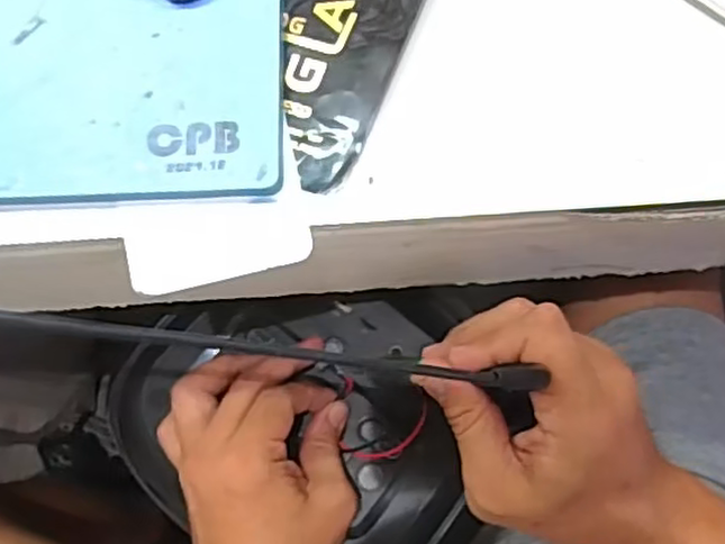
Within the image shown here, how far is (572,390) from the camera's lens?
28.8 centimetres

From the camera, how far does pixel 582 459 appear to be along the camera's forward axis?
0.949ft

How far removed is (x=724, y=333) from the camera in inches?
20.12

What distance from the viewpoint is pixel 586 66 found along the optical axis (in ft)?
1.068

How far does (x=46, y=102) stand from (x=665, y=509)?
315 mm

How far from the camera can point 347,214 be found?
0.308 meters

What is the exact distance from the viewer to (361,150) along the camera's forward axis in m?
0.312

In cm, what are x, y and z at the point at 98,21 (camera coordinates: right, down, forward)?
(-10.8, -10.3, 33.1)

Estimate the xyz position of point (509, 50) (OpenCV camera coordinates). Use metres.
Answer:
(0.066, -0.097, 0.332)

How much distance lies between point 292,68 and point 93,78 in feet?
0.265

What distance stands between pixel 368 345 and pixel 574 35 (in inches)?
8.76

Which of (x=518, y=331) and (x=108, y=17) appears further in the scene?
(x=108, y=17)

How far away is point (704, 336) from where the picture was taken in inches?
19.38

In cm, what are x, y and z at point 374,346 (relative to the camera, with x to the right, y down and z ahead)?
(1.0, 4.7, 46.7)

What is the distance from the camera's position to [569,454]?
0.289m

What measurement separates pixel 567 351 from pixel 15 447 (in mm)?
1002

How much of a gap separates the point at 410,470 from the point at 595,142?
0.744 ft

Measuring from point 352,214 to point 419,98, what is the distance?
61 millimetres

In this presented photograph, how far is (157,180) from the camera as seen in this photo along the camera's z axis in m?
0.310
